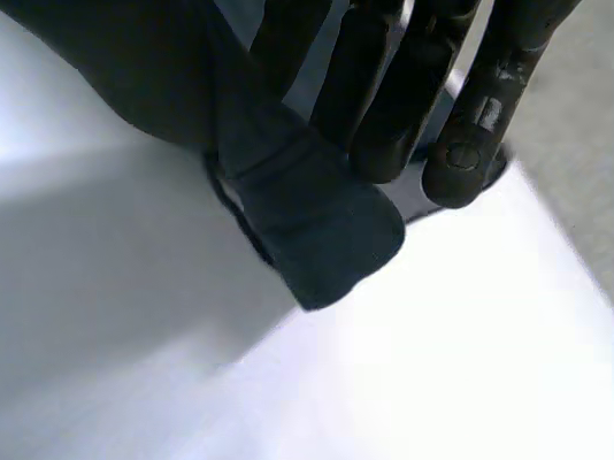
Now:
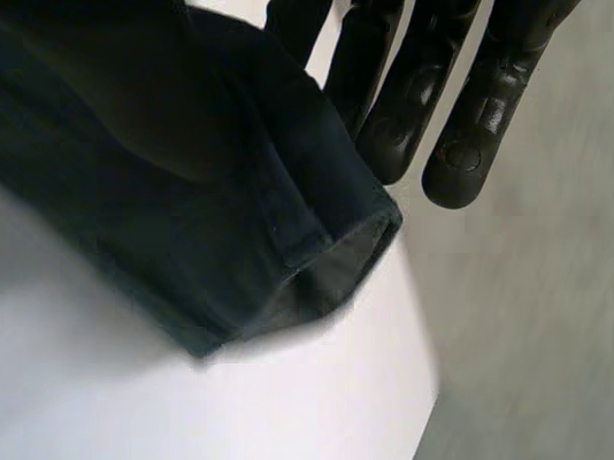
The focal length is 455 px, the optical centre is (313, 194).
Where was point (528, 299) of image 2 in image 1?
out of view
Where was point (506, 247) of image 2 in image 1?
out of view
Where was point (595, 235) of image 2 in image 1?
out of view
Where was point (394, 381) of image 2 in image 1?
out of view
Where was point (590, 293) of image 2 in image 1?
out of view
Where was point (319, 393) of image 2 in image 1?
out of view
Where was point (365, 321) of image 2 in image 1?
[585, 366]
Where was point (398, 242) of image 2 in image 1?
[573, 256]
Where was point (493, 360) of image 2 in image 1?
out of view
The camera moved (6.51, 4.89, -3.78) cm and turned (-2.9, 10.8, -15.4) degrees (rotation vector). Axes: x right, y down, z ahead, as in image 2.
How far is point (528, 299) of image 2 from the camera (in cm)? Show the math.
In image 1: out of view, so can't triangulate
Depth by eye ≈ 61.1 cm
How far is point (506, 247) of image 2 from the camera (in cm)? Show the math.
In image 1: out of view, so can't triangulate
Depth by eye ≈ 61.5 cm
